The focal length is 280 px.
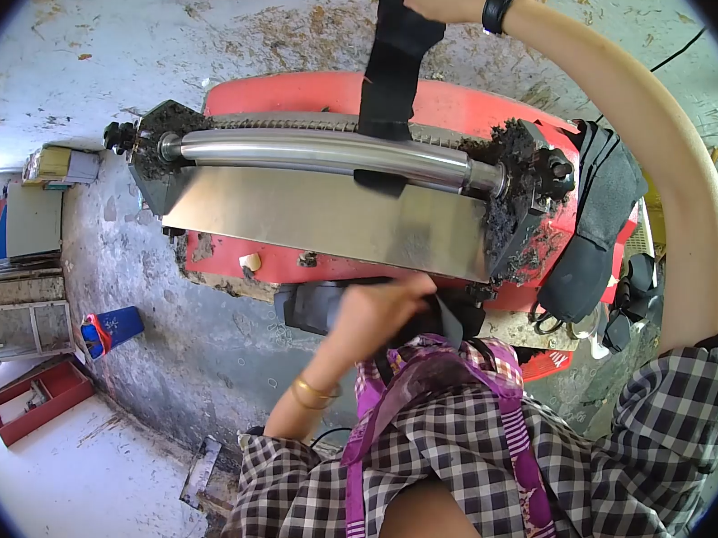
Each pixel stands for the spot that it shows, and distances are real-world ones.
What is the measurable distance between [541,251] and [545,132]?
0.449ft

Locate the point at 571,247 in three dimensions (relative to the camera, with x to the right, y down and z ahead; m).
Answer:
(0.258, -0.026, 0.264)

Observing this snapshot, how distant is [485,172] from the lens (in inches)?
10.62

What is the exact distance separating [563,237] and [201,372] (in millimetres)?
1834

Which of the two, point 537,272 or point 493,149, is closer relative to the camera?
point 537,272

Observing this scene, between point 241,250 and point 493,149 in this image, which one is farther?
point 241,250

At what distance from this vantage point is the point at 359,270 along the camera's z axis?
53.6 centimetres

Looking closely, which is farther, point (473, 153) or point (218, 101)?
point (218, 101)

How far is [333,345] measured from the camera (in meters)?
0.301

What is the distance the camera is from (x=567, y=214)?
0.228 meters

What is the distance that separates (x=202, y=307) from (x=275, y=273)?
111.9 cm

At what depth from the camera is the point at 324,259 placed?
543mm

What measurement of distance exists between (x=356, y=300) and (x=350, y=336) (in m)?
0.040

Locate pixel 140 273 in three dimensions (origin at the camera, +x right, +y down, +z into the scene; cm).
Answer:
(-144.6, 3.1, 141.9)

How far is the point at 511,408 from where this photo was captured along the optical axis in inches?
7.56

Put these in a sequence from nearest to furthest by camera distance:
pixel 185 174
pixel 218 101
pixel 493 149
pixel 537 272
1. pixel 537 272
2. pixel 493 149
3. pixel 185 174
4. pixel 218 101

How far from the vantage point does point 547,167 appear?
18.5cm

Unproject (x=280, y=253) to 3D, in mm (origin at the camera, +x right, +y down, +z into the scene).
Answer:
(-159, -31, 549)

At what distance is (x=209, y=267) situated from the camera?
584 millimetres

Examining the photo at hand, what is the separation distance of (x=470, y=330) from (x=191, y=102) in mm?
1353

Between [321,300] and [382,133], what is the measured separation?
0.311 meters

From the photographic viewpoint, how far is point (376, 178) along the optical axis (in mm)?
320

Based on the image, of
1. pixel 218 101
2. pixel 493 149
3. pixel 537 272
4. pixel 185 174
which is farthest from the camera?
pixel 218 101
